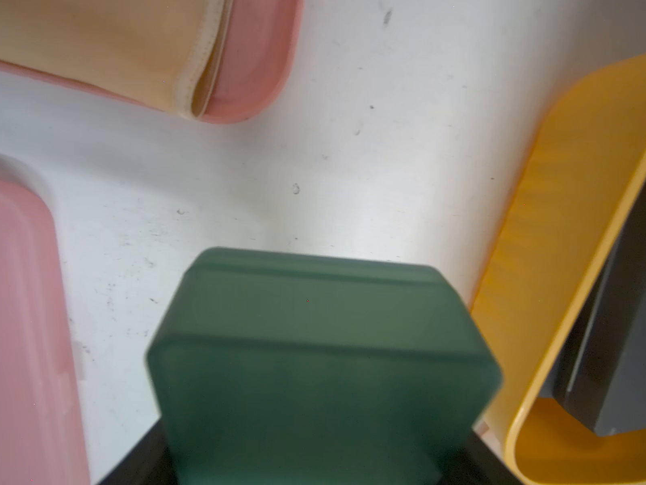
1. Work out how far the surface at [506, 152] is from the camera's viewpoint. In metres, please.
~0.18 metres
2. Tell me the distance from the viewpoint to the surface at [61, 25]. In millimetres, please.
~97 millimetres
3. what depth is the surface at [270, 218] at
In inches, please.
~6 inches
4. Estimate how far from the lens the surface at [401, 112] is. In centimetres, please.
~15 centimetres
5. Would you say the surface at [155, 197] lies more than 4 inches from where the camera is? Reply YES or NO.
YES
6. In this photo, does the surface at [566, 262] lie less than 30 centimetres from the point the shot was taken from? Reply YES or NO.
YES
